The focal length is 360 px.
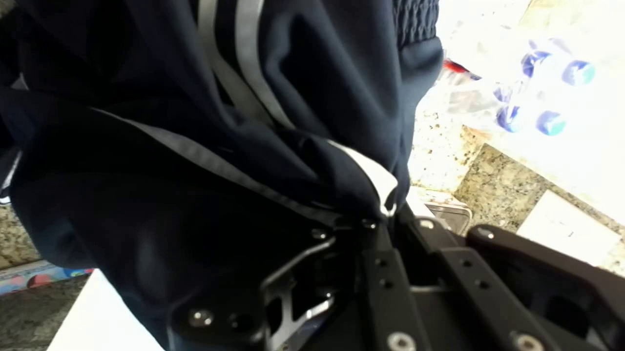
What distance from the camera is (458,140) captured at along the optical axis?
65.6 centimetres

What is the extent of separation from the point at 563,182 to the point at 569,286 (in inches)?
19.82

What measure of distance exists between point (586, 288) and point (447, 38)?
484 millimetres

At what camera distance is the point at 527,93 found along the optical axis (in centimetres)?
42.3

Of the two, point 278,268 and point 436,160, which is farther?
point 436,160

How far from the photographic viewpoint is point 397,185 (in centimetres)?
15.3

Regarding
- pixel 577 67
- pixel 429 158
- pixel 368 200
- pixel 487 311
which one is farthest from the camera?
pixel 429 158

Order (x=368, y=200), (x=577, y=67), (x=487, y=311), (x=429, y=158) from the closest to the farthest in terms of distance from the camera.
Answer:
(x=487, y=311) < (x=368, y=200) < (x=577, y=67) < (x=429, y=158)

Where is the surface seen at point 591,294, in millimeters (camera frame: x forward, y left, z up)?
(94, -72, -31)

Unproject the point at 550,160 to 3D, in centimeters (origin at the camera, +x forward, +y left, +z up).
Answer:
(49.6, -32.7, 2.3)

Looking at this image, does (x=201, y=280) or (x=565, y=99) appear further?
(x=565, y=99)

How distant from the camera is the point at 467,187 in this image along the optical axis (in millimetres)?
708

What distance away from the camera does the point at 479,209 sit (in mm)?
674

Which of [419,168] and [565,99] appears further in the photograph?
[419,168]

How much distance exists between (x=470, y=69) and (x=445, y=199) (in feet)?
0.98

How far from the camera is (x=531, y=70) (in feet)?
1.34

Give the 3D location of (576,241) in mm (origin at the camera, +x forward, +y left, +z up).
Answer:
(515, -377, -93)

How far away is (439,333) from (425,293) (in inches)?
0.57

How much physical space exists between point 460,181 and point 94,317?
2.105 ft

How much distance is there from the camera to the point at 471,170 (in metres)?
0.70

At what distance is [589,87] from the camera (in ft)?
1.42

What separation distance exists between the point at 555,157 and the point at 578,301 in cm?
47.2

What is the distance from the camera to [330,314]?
3.54 inches
